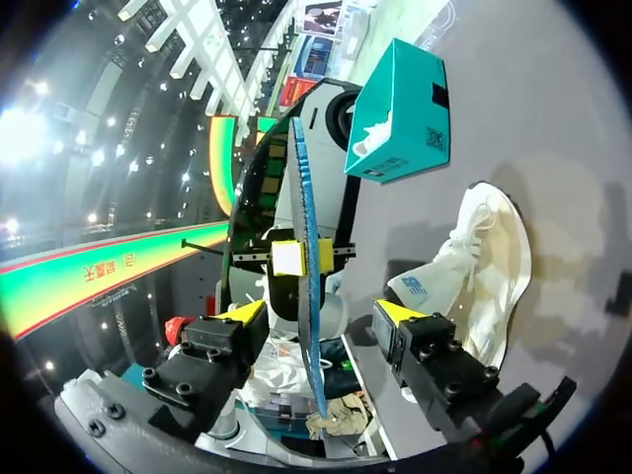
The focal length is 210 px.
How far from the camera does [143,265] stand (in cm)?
424.0

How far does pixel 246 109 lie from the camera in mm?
5727

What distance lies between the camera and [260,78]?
5.643 m

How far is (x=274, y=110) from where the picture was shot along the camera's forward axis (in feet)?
19.280

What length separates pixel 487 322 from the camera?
143 mm

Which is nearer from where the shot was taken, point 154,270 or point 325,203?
point 325,203

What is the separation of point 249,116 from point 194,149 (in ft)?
6.840

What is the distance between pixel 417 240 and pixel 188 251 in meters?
6.764

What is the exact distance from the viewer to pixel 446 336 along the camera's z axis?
0.211 feet

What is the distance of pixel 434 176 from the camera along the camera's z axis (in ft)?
1.300

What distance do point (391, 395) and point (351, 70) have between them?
20.551ft

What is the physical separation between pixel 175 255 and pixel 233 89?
5759mm

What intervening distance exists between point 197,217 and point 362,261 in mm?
6417

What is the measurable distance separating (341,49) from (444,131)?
6.285m

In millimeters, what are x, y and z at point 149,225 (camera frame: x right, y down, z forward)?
(-4738, -48, 4379)

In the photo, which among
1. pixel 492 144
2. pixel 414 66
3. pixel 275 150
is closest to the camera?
pixel 492 144

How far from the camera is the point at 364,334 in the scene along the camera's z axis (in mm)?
594

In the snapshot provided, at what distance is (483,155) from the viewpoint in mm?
249

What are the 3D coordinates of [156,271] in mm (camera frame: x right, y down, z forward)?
(-4914, 1307, 4755)

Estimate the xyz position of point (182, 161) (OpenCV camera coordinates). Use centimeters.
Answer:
(-422.0, -200.8, 514.7)

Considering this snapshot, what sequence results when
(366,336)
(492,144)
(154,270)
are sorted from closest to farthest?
(492,144) → (366,336) → (154,270)

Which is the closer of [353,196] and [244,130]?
[353,196]

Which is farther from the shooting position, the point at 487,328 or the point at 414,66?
the point at 414,66
